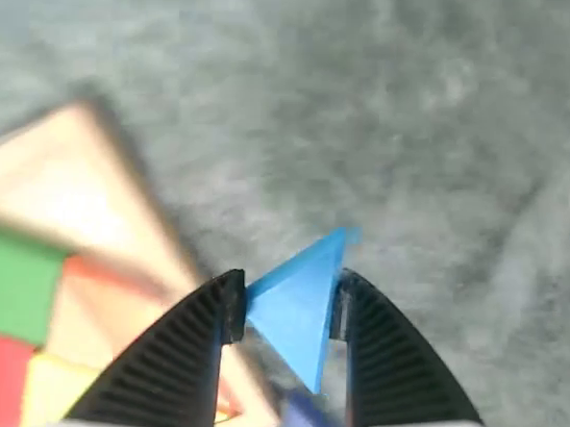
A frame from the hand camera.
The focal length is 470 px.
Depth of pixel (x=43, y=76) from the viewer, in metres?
0.139 m
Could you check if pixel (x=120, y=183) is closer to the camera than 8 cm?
No
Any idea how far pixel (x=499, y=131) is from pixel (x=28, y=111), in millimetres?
137 mm
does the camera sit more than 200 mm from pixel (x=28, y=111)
No
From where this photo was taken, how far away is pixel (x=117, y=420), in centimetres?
8.0 cm
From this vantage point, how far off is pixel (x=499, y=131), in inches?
5.1 in
